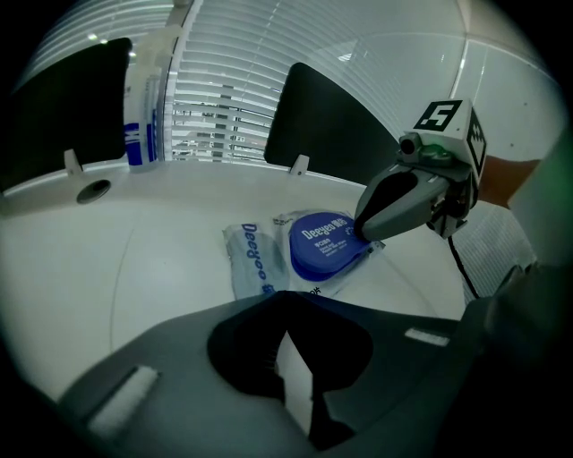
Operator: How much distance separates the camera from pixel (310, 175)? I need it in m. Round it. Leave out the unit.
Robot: 0.39
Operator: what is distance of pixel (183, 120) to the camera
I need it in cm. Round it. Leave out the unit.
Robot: 19
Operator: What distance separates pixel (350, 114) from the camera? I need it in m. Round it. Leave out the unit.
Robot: 0.28
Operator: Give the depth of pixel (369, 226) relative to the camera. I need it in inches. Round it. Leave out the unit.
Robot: 5
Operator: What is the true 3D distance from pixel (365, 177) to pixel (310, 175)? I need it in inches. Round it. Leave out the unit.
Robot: 11
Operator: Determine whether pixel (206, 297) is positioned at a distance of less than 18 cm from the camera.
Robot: Yes.
